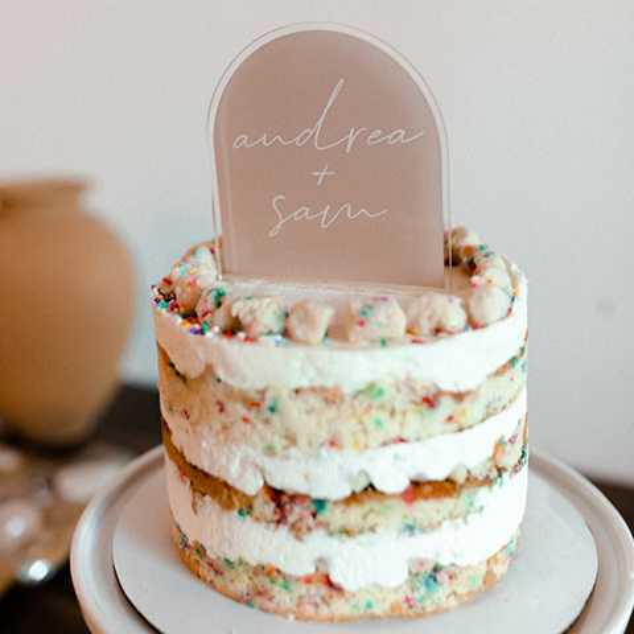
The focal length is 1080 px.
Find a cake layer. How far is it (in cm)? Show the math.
Position in the image: (330, 410)
Edges: (164, 415), (518, 394)
Span in the image = sqrt((518 - 164)^2 + (415 - 394)^2) = 355 px
Physical span ≈ 14.0 cm
Depth = focal length * physical span / span in the image = 1080 * 14.0 / 355 = 42.6 cm
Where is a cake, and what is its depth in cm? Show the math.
Position in the image: (345, 433)
Edges: (163, 418), (525, 449)
Span in the image = sqrt((525 - 163)^2 + (449 - 418)^2) = 363 px
Physical span ≈ 14.8 cm
Depth = focal length * physical span / span in the image = 1080 * 14.8 / 363 = 44.0 cm
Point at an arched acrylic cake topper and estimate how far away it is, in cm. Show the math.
Position in the image: (329, 161)
Edges: (268, 35), (387, 283)
Span in the image = sqrt((387 - 268)^2 + (283 - 35)^2) = 275 px
Physical span ≈ 12.3 cm
Depth = focal length * physical span / span in the image = 1080 * 12.3 / 275 = 48.3 cm
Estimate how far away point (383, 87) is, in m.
0.460
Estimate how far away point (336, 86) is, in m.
0.470
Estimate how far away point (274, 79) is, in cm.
47.8
